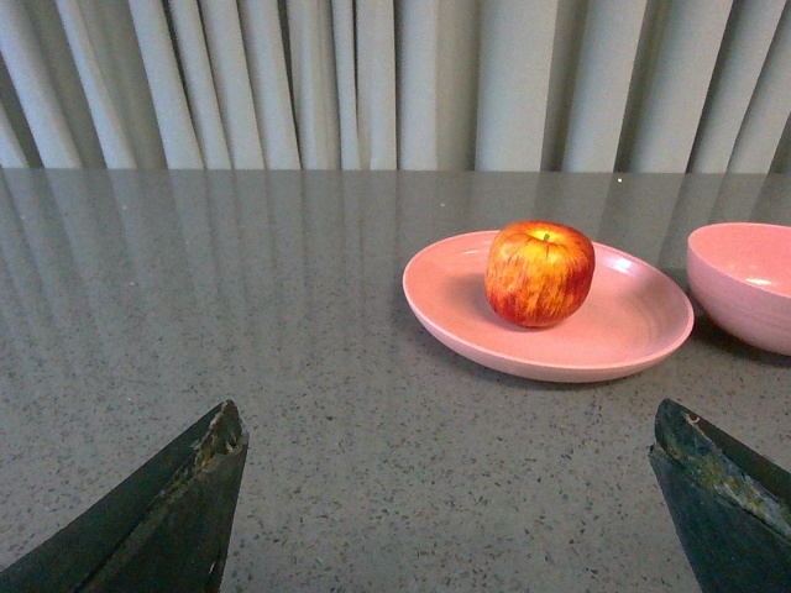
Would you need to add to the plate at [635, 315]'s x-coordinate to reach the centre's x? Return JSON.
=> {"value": "no"}
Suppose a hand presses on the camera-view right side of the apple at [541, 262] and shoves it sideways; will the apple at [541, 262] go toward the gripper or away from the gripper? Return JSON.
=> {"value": "toward the gripper"}
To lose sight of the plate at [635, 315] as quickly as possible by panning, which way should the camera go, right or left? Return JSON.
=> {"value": "left"}
